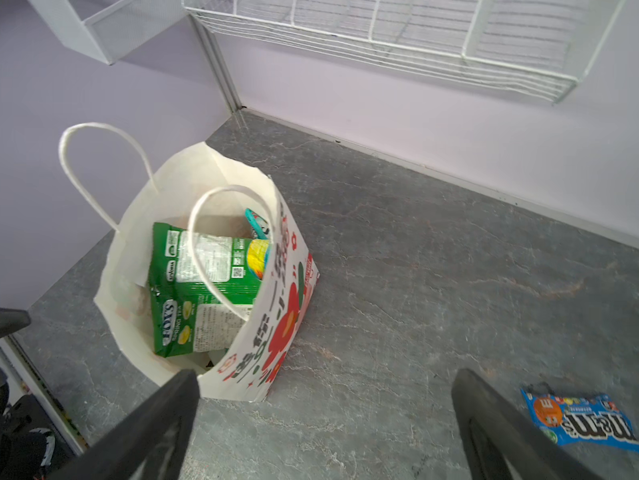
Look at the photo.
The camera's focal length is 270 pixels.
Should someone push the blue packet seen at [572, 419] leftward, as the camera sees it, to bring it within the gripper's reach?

Yes

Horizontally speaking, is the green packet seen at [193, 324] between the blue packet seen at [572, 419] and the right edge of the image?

No

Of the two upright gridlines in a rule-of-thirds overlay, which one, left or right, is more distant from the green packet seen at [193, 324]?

Right

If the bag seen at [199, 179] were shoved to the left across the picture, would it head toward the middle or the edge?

The edge

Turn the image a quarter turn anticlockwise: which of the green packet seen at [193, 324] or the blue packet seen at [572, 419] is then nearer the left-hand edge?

The green packet

